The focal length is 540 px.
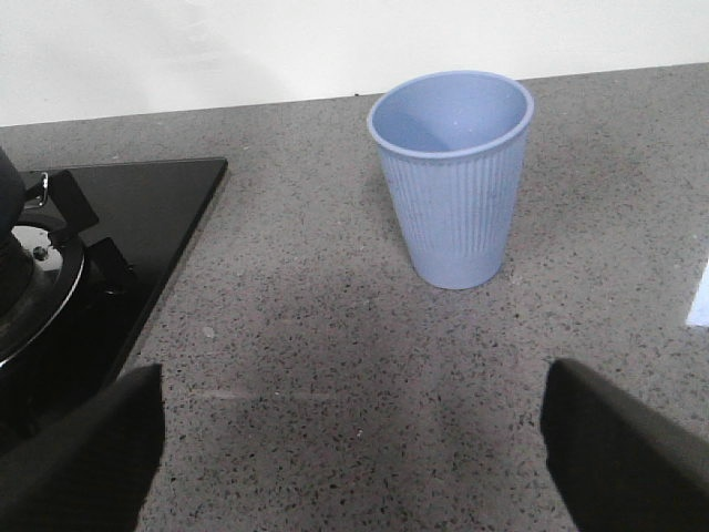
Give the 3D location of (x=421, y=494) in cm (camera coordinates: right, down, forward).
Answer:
(2.8, 10.8, 24.5)

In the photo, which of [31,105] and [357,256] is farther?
[31,105]

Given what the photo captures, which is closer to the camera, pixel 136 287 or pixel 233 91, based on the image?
pixel 136 287

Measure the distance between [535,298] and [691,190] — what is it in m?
0.139

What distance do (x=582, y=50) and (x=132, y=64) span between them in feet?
1.379

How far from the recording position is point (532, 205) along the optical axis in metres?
0.370

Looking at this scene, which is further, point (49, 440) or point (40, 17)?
point (40, 17)

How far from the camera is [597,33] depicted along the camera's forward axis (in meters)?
0.455

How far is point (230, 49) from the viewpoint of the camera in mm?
516

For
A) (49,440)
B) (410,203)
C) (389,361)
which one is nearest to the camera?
(49,440)

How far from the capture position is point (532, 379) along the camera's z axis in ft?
0.904

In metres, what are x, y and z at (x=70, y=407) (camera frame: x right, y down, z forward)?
(-0.162, 0.086, 0.307)

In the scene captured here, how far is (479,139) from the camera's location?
30.8 centimetres

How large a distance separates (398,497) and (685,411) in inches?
5.42

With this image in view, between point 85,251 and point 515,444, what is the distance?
32.5cm

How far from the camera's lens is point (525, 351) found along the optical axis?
11.34 inches

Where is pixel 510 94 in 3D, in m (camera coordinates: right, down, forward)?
(0.078, -0.082, 0.279)

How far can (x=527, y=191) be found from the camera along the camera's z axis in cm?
38.2

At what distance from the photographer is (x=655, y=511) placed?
0.243 feet

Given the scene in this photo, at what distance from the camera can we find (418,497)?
0.803 ft

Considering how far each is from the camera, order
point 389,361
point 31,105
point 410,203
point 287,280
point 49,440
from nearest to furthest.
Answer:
1. point 49,440
2. point 410,203
3. point 389,361
4. point 287,280
5. point 31,105

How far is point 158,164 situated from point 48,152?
0.504 feet

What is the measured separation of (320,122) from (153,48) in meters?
0.180
